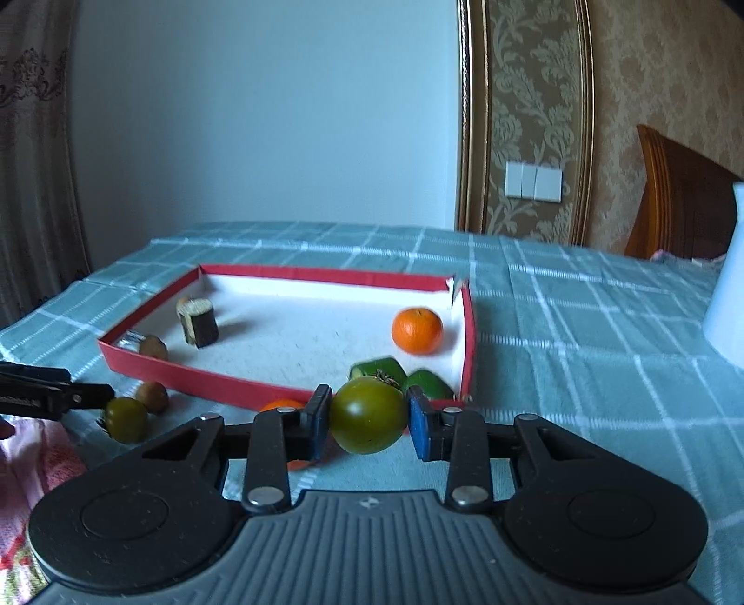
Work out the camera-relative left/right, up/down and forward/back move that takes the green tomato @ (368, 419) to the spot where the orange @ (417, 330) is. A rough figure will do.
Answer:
4 centimeters to the right, 2 centimeters up, 16 centimeters forward
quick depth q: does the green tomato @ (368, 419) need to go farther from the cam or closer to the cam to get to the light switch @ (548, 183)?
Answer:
Farther
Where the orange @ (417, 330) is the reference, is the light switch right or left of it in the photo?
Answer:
Right
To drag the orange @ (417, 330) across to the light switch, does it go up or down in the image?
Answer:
Up
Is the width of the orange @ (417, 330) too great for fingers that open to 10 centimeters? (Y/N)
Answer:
N
